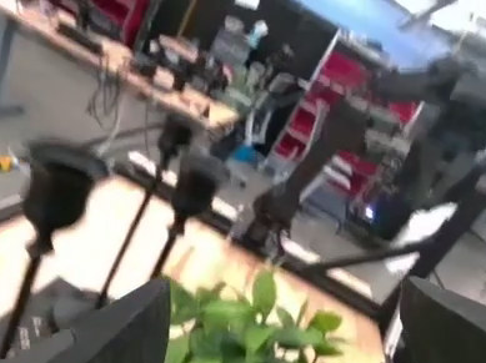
Question: Where is the green plant vertically relative to where my hand is pointing, in the wrist camera image (cm)? Positive means down.
Answer: +8.6

Question: Say whether the arm needs to shift left or right to align with the green plant.
Answer: left

Question: Along the approach direction, how far must the gripper still advance to reach the green plant (cm)?
Answer: 8.9

